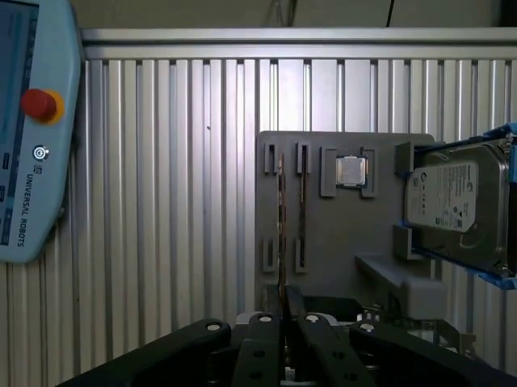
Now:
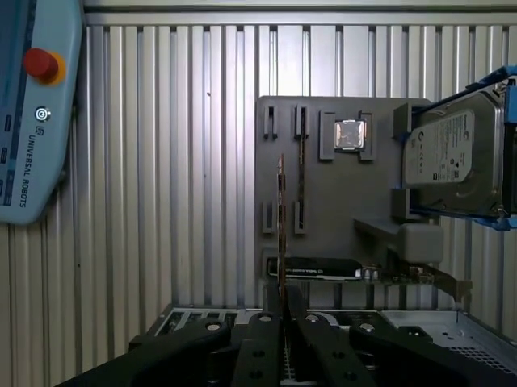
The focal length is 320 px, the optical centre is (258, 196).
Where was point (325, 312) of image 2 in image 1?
hidden
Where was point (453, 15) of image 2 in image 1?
[455, 49]
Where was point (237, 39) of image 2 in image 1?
[237, 72]
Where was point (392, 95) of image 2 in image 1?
[394, 129]
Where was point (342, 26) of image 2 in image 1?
[344, 59]
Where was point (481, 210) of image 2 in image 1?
[484, 265]
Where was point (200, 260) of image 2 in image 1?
[200, 295]
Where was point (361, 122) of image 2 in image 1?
[363, 159]
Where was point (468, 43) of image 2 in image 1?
[470, 78]
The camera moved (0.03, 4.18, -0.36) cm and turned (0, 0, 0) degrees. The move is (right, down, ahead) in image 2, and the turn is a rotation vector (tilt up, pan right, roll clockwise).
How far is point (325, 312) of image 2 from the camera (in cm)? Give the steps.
Same point in image 1: hidden, so can't triangulate
Depth by eye ≈ 37.3 cm
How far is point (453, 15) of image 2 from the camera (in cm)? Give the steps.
Same point in image 1: (455, 49)
Lens distortion: small
With the camera's turn undone = (455, 49) rotated by (0, 0, 0) degrees = (455, 49)
Shift in y = 49 − 15 = 34 px
Pixels from centre = 49 − 196 = -147 px
Depth = (focal length × move down − pixels from centre × move ahead) / shift = (320 × 4.18 − (-147) × (-0.36)) / 34 = (1337.6 − 52.92) / 34 = 1284.68 / 34 = 37.8 cm
